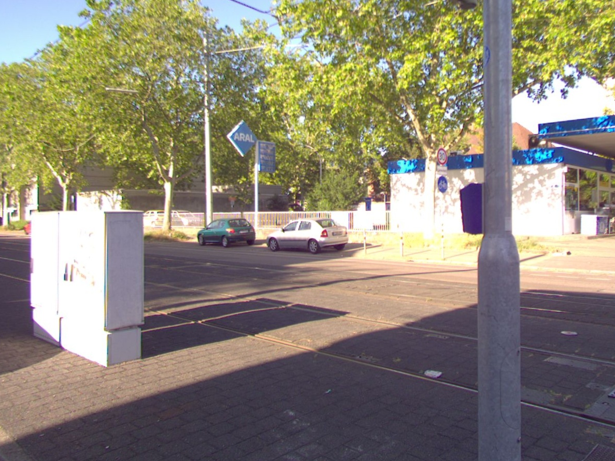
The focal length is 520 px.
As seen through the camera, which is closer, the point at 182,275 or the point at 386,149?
the point at 182,275

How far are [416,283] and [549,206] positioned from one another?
14.9 meters

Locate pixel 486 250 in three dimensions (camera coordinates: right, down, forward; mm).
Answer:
(6669, 726, 18684)

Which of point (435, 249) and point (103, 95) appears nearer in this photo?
point (435, 249)

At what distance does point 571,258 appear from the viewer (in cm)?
1572

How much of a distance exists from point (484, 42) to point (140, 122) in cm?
3703

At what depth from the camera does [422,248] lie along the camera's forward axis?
20775 mm

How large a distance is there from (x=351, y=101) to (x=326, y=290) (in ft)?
39.6

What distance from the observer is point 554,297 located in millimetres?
8044

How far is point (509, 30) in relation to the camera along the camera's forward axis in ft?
5.88

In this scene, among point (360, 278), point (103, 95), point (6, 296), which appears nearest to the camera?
point (6, 296)

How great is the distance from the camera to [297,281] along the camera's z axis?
10.7 metres

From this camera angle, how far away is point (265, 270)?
12922 millimetres

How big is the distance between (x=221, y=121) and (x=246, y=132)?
9.69ft

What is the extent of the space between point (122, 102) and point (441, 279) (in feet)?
81.8

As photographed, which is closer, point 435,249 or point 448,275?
point 448,275

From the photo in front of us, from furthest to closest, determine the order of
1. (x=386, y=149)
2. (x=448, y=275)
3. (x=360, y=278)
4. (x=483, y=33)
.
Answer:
(x=386, y=149) → (x=448, y=275) → (x=360, y=278) → (x=483, y=33)

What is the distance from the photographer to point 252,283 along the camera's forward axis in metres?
10.7

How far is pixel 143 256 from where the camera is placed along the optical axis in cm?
518

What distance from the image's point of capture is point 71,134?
120 ft

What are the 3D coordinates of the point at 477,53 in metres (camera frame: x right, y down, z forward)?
(0.61, -0.62, 1.79)

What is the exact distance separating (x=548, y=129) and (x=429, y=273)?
13167 millimetres

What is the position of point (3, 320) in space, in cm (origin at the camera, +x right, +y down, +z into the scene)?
(-399, 115, 737)
